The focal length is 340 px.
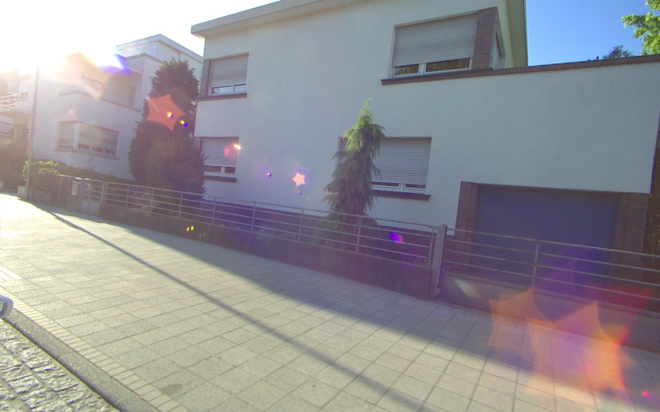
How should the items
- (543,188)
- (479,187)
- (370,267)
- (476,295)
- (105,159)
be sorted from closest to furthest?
(476,295) → (370,267) → (543,188) → (479,187) → (105,159)

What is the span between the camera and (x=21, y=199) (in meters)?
15.3

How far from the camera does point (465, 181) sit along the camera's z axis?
840 cm

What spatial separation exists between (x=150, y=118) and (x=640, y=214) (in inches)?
791

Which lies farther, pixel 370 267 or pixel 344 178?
pixel 344 178

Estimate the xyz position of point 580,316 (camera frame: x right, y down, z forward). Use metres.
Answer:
(3.62, 1.41, 4.93)

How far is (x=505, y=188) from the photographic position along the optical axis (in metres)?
8.13

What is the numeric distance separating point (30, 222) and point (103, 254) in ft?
16.0

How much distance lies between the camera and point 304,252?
715cm

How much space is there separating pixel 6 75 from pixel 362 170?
159 ft

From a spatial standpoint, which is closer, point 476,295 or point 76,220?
point 476,295

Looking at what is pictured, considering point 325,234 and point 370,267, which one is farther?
point 325,234

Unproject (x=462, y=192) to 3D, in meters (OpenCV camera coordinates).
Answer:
(3.24, -0.54, 8.41)

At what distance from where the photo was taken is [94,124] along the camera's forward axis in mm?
20325

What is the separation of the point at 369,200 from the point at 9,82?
46.8m

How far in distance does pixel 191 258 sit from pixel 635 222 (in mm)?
8885

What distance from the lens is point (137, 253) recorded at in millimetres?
6860

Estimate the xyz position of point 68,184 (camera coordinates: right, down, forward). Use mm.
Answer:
(-10030, -1140, 12948)

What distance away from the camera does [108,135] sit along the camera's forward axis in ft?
69.5

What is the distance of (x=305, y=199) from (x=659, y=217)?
597 inches

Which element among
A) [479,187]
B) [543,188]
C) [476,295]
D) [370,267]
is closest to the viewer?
[476,295]

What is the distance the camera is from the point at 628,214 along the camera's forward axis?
6.81 m

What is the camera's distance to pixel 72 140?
65.5 ft
